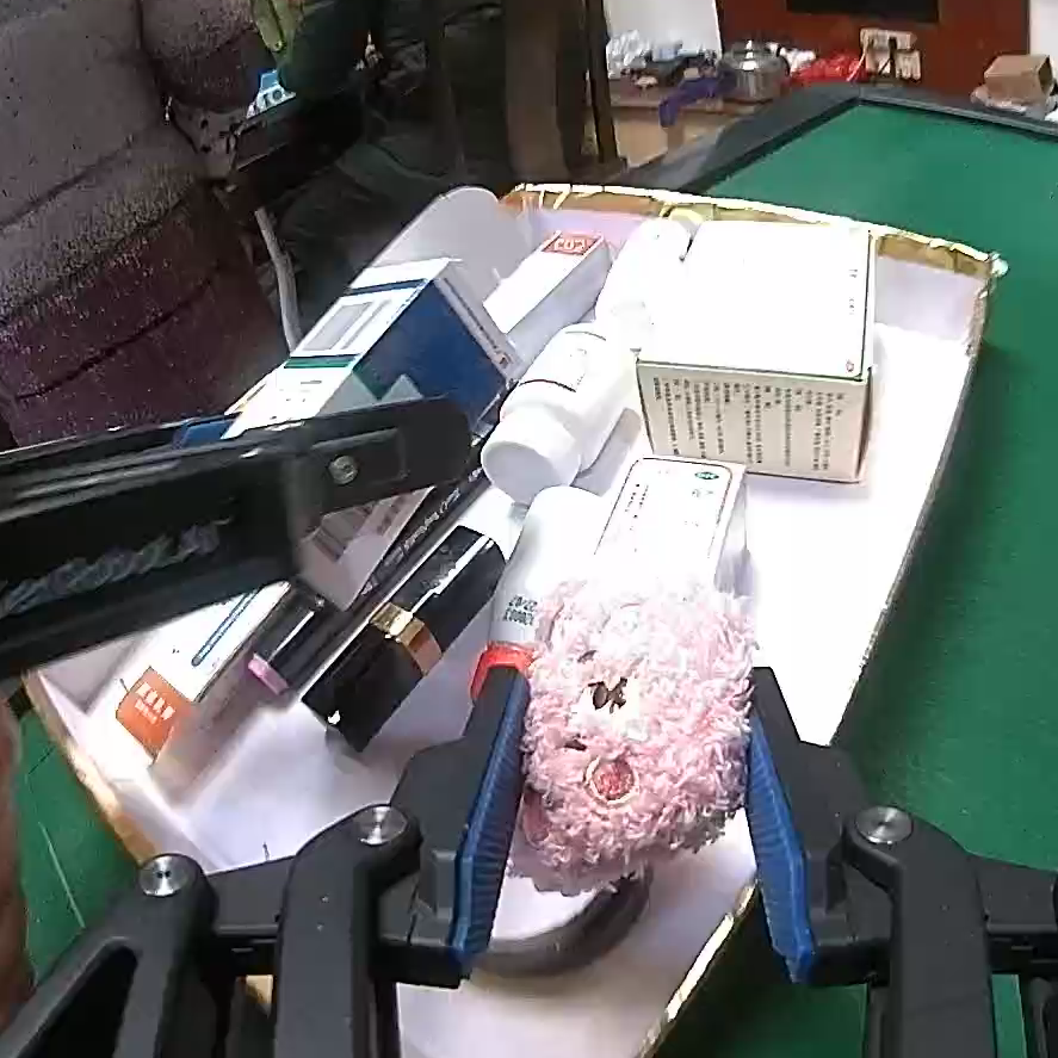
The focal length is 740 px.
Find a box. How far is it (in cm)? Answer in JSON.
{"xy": [755, 367], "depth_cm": 21.0}
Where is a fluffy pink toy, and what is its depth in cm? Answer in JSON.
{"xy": [642, 674], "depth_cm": 11.3}
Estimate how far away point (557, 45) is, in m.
1.011
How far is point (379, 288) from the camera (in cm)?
16.0
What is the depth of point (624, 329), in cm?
28.1
